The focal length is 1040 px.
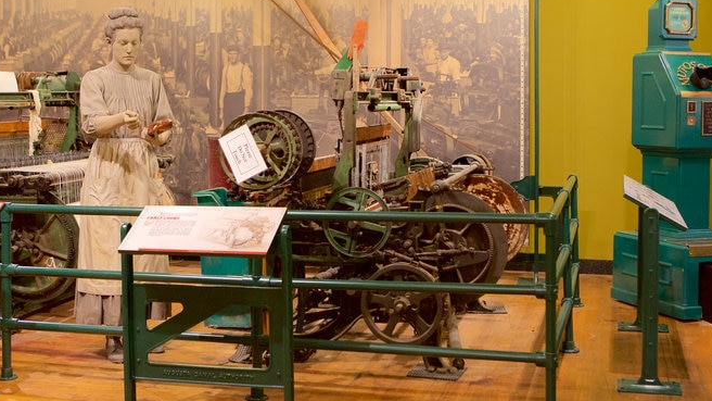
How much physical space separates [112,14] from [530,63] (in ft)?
11.5

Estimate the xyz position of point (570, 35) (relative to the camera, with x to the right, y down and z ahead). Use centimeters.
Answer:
(159, -123, 778)

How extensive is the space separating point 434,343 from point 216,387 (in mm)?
1054

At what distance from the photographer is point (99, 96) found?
17.6ft

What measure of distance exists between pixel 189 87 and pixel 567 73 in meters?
2.91

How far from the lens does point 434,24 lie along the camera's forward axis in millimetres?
7577

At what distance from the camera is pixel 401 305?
498 centimetres

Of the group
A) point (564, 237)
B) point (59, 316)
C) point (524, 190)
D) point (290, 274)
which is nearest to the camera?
point (290, 274)

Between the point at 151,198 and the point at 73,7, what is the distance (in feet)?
11.1

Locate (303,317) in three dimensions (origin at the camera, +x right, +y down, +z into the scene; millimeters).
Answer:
(-255, 565, 5036)

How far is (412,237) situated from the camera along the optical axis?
5.11 meters

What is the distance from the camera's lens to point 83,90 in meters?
5.35

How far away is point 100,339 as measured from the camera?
572 centimetres

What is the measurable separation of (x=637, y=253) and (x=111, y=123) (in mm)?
3225

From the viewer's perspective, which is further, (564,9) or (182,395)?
(564,9)

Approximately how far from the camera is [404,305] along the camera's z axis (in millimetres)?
4984

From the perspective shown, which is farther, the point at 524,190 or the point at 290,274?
the point at 524,190

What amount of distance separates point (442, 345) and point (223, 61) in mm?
3656

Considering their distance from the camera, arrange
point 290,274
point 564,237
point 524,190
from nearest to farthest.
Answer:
point 290,274 < point 564,237 < point 524,190

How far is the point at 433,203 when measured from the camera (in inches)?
209

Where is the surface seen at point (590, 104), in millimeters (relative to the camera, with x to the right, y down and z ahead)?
(1740, -710, 7786)

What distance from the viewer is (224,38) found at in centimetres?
801

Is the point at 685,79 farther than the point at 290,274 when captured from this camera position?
Yes
